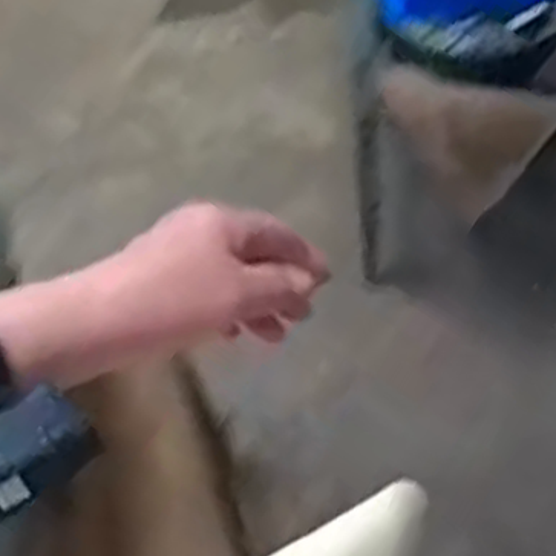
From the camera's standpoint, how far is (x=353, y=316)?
1367 millimetres

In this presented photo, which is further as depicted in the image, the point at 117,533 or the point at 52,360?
the point at 117,533

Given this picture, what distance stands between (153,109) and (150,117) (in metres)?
0.016

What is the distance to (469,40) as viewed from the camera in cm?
166.7

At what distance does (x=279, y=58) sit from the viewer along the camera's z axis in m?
1.758

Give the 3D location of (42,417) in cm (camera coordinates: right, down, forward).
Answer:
(-8.5, 5.1, 36.7)

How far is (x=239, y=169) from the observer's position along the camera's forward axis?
5.722 ft

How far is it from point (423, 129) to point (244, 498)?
0.608m

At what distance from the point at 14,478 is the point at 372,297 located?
1034mm

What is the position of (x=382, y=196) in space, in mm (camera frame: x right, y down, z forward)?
(164, -128, 1512)

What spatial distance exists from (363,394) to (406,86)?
1.531ft

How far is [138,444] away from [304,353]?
46.4 centimetres

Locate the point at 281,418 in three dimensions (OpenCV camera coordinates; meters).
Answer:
(0.006, 0.197, 1.377)

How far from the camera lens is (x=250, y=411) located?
1386 millimetres

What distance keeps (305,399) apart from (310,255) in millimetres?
897

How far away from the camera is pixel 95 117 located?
177.5 cm

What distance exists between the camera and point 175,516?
0.966 meters

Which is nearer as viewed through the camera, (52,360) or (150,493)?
(52,360)

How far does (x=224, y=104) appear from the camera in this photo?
1.755 meters

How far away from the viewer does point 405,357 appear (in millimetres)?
1364
